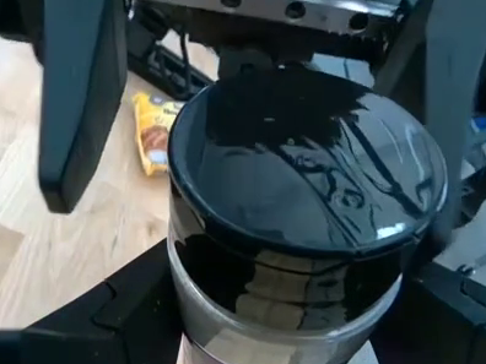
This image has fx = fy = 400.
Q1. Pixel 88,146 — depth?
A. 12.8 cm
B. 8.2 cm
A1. B

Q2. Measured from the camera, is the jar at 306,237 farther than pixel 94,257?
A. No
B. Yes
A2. A

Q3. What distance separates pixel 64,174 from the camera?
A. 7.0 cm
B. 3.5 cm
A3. A

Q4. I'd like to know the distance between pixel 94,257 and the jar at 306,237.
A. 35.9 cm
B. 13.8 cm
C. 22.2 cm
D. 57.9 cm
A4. A

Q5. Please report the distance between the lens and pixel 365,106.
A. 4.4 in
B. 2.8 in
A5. B

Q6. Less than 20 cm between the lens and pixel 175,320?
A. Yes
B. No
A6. A

